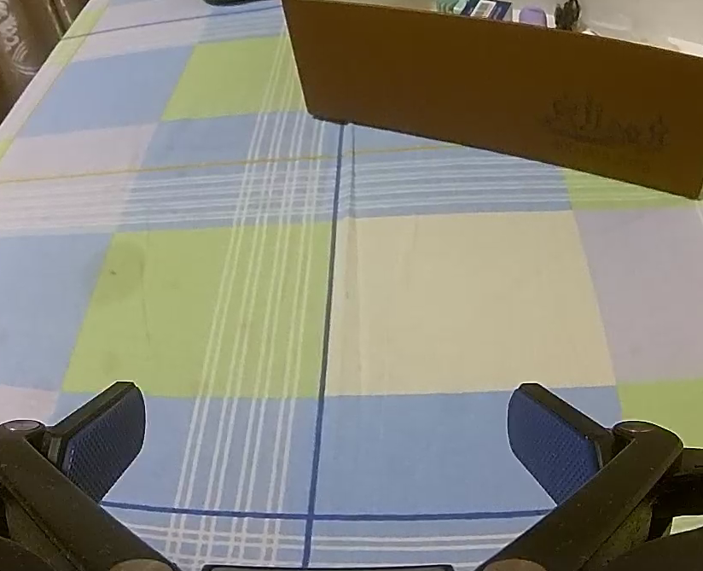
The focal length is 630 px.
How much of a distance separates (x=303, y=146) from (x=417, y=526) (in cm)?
33.0

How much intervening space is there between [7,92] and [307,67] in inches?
71.14

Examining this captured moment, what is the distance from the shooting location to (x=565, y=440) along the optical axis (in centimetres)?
10.7

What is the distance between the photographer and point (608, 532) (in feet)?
0.220

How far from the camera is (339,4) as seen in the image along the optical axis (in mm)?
441

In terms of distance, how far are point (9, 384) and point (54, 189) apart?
20.8 centimetres

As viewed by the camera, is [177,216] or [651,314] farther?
[177,216]

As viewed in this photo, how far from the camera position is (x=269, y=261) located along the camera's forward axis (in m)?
0.445

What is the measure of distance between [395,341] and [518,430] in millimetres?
259

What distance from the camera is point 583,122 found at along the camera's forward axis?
1.393ft

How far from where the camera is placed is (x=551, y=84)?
41.3 cm

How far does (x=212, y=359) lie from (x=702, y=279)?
0.326 meters

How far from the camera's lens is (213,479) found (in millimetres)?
343

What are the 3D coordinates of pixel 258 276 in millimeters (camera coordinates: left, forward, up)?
(64, 438, 6)

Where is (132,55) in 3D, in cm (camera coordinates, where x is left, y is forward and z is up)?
(25.2, 67.2, 26.3)

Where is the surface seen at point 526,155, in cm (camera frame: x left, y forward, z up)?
(-13.6, 47.4, 9.9)

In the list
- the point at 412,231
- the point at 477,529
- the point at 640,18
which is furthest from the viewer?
the point at 640,18

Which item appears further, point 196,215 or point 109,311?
point 196,215

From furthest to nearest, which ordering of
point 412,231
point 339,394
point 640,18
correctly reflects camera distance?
point 640,18
point 412,231
point 339,394

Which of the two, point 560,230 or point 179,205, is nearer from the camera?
point 560,230

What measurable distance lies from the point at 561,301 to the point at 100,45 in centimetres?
62.1

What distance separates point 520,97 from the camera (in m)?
0.434

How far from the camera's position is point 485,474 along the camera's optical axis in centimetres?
32.5
